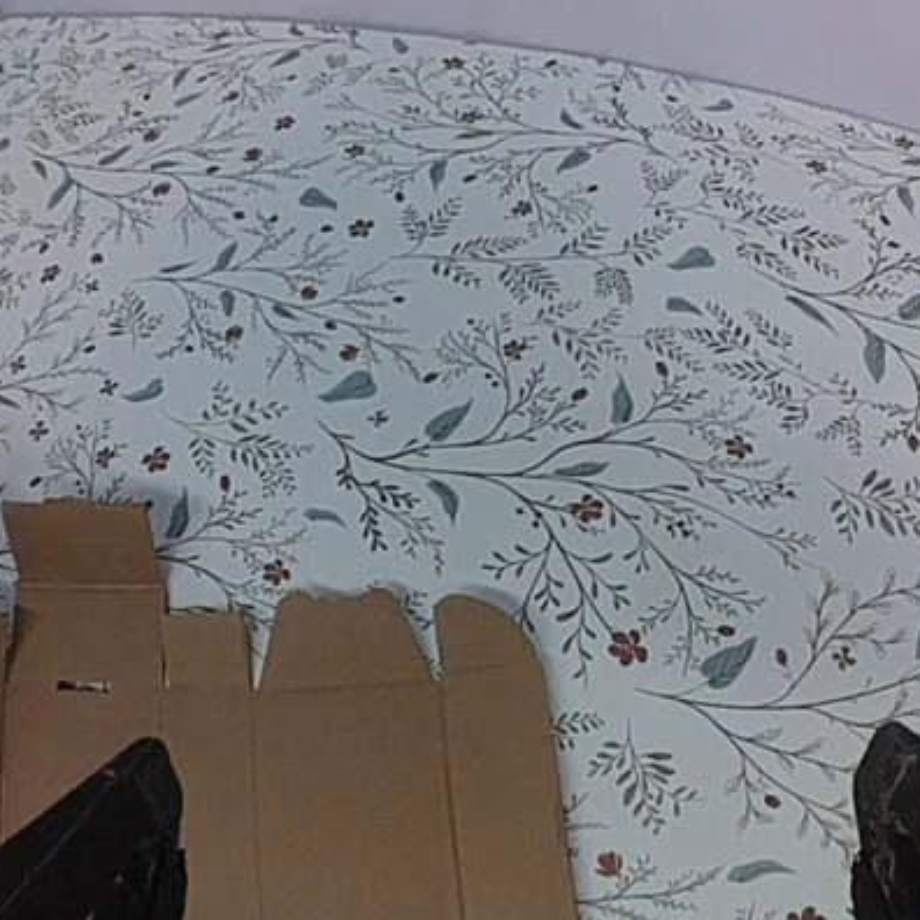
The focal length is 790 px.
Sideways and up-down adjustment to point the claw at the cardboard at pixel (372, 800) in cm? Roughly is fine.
Left 6 centimetres, then down 22 centimetres

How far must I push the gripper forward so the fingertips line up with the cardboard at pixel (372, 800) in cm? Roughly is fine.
15 centimetres

